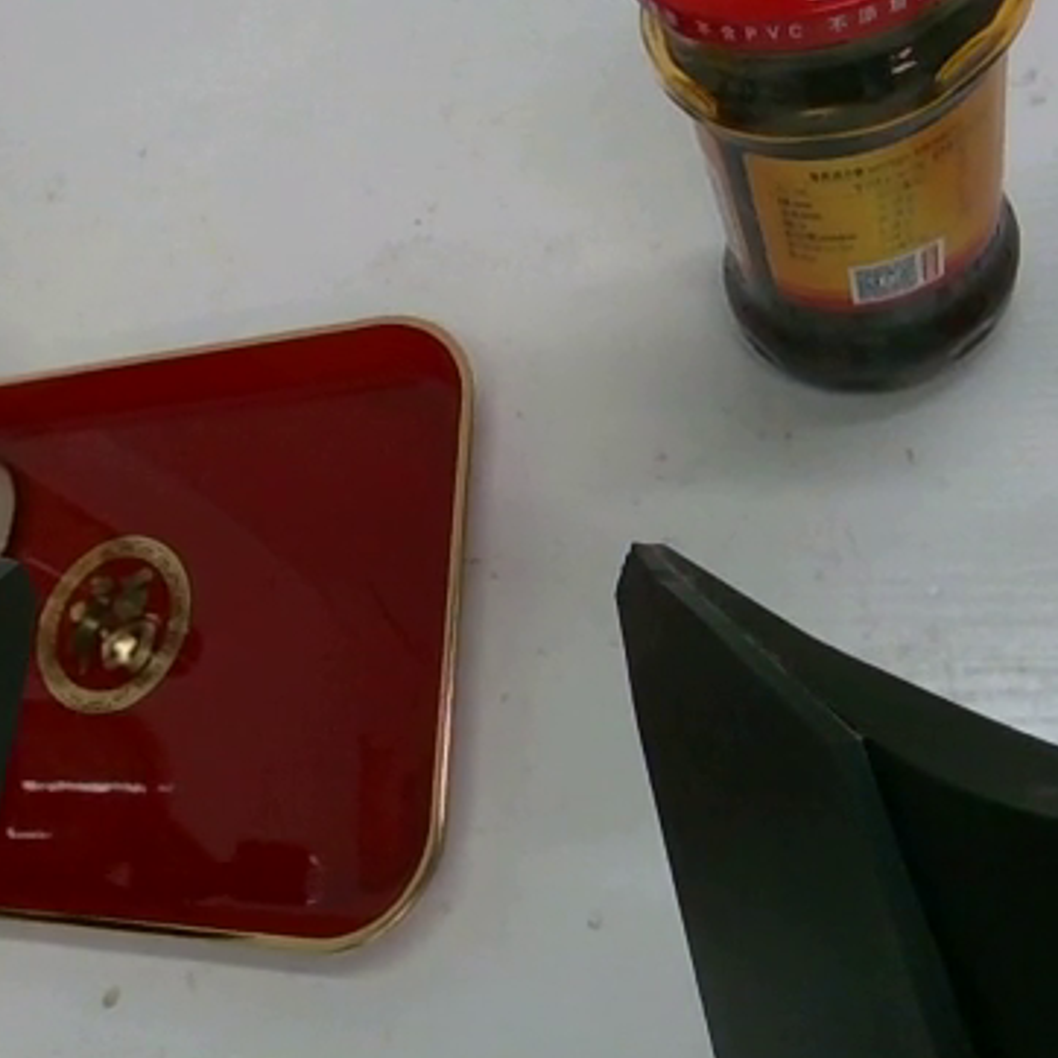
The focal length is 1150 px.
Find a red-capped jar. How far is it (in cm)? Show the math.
Position in the image: (854, 68)
Endpoints: (649, 52), (1006, 61)
Apparent size = √((1006 - 649)² + (61 - 52)²) = 357 px
Physical size ≈ 5.9 cm
Depth = focal length · physical size / apparent size = 1150 · 5.9 / 357 = 19.0 cm
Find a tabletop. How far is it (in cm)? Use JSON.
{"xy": [299, 39], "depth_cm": 43.7}
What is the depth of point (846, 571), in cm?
26.5
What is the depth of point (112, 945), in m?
0.302
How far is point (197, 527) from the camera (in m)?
0.350
